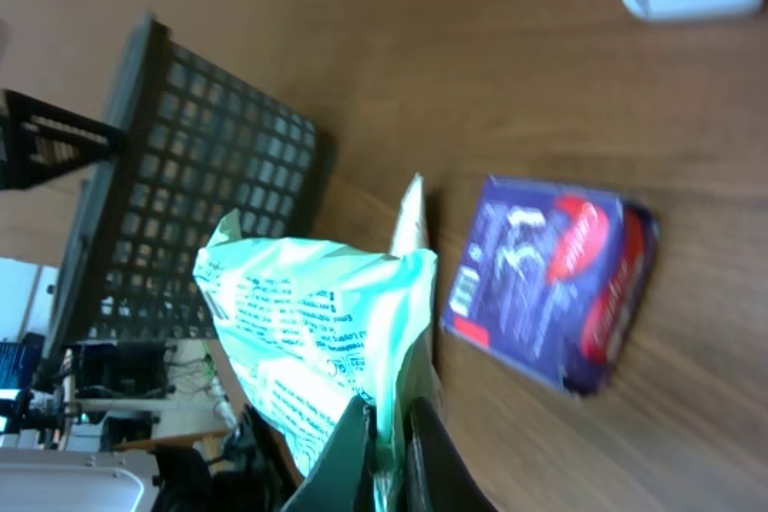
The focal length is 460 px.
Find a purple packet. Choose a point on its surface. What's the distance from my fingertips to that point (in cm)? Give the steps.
Where the fingertips would meet: at (388, 423), depth ≈ 9.5 cm
Purple packet: at (559, 251), depth ≈ 29.3 cm
Ahead = object depth − fingertip depth = 29.3 − 9.5 = 19.8 cm
Right of the fingertips ≈ 10.8 cm
Down from the fingertips ≈ -3.7 cm
Distance = √(ahead² + right² + down²) = √(19.8² + 10.8² + (-3.7)²) = 22.9 cm
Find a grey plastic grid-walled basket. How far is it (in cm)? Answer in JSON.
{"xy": [225, 154], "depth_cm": 57.6}
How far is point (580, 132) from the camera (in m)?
0.370
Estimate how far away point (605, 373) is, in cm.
29.8
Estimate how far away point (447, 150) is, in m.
0.493
